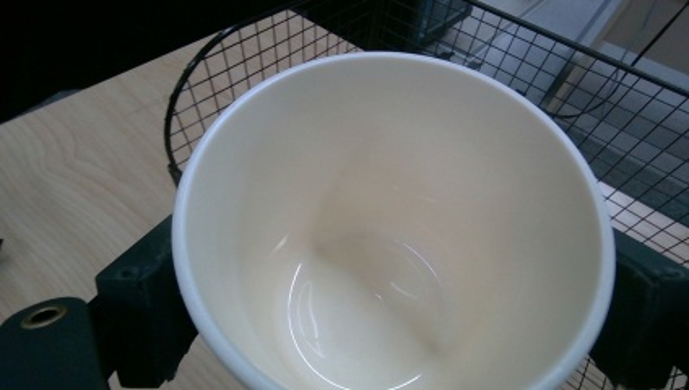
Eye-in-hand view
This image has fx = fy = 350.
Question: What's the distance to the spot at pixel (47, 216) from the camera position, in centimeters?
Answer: It's 30.2 centimeters away.

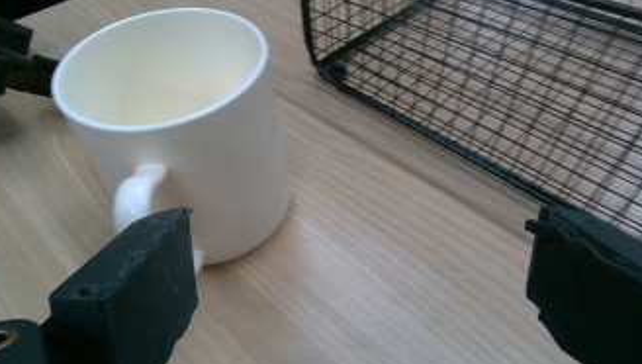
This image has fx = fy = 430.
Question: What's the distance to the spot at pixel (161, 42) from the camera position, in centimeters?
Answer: It's 19.7 centimeters away.

